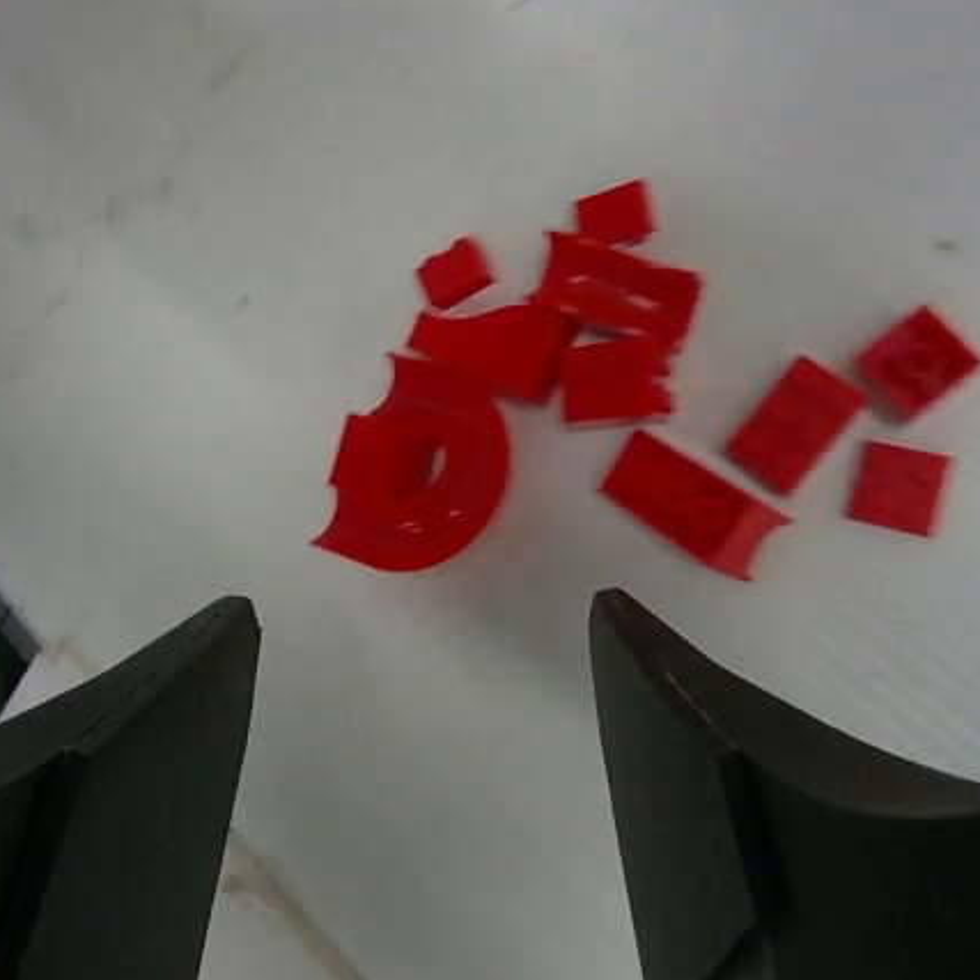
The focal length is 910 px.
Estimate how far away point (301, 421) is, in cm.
22.9
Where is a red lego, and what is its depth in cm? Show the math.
Location: (804, 414)
Endpoints: (752, 476), (835, 375)
Size in pixels = sqrt((835 - 752)**2 + (476 - 375)**2) = 131 px
True size ~ 2.5 cm
Depth = focal length * true size / size in pixels = 910 * 2.5 / 131 = 17.4 cm
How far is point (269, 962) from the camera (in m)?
0.221
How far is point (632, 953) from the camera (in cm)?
19.1
